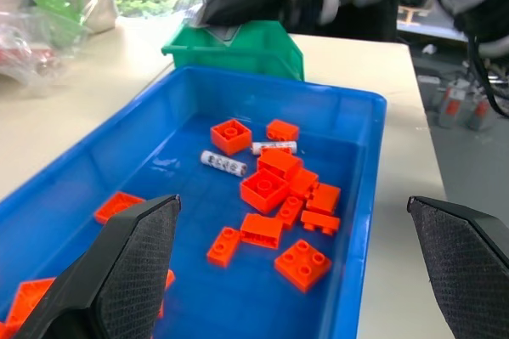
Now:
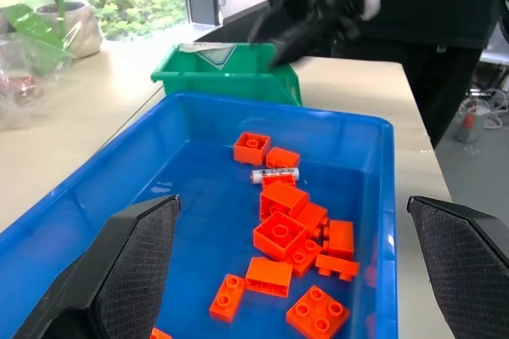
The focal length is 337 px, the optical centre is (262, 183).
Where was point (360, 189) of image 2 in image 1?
[353, 159]
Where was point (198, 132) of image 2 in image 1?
[205, 103]
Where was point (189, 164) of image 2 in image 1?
[195, 133]
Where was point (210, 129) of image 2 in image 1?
[216, 101]
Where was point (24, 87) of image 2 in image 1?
[44, 59]
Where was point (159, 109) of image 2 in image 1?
[168, 80]
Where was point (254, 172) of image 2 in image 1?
[254, 144]
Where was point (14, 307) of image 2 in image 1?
[39, 245]
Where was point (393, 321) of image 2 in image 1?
[360, 260]
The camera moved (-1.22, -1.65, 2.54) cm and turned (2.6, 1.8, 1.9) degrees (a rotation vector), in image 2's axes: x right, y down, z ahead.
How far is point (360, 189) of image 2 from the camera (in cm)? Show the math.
Same point in image 1: (353, 159)
Lens distortion: small
Corrected for the turn = (353, 159) rotated by (-2.6, -1.8, -1.9) degrees = (341, 172)
Parallax in x = 341 - 360 = -19 px
Pixels from centre = 341 - 262 = 79 px
Depth = (focal length * move right - pixels from centre * move ahead) / parallax = (337 * (-1.22) - 79 * 2.54) / (-19) = (-411.14 - 200.66) / (-19) = -611.8 / (-19) = 32.2 cm
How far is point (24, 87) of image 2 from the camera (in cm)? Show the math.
Same point in image 1: (44, 59)
Lens distortion: small
Corrected for the turn = (44, 59) rotated by (-2.6, -1.8, -1.9) degrees = (28, 81)
Parallax in y = 81 - 87 = -6 px, too small to triangulate
Estimated depth ≈ 45.8 cm
